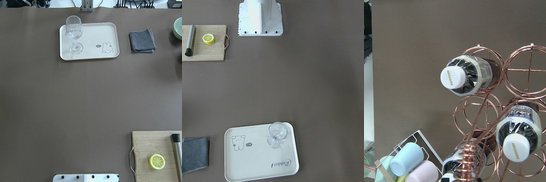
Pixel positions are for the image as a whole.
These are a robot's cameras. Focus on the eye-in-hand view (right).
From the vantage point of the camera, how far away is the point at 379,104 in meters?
0.634

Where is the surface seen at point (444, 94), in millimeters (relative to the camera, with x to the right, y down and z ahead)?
(-33, 11, 580)

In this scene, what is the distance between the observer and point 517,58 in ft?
1.696

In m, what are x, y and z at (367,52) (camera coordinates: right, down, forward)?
(-0.351, -0.153, 0.695)

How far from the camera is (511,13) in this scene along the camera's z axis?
0.494m

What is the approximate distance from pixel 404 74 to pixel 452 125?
23.6 cm

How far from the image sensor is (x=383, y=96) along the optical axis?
623mm

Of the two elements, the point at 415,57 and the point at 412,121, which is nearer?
the point at 415,57

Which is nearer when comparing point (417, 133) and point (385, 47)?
point (385, 47)

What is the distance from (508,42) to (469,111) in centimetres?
24.2

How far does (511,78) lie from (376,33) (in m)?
0.459

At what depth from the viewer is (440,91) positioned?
1.910 feet

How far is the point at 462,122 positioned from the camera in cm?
59.0

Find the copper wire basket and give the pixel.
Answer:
(530, 70)

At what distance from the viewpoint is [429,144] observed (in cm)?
62.3

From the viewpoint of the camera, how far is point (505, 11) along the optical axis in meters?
0.497

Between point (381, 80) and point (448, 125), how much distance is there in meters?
0.282

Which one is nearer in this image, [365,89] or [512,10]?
[512,10]
